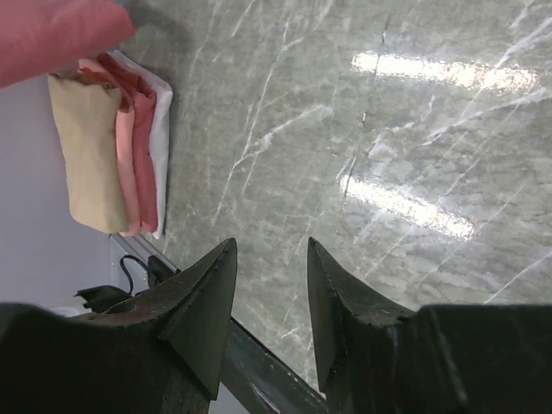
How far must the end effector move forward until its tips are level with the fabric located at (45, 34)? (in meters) around 0.296 meters
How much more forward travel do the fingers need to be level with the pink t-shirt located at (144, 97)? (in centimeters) around 33.0 centimeters
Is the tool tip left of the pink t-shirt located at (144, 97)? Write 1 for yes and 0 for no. 0
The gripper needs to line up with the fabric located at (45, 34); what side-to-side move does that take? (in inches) left 10.1 inches
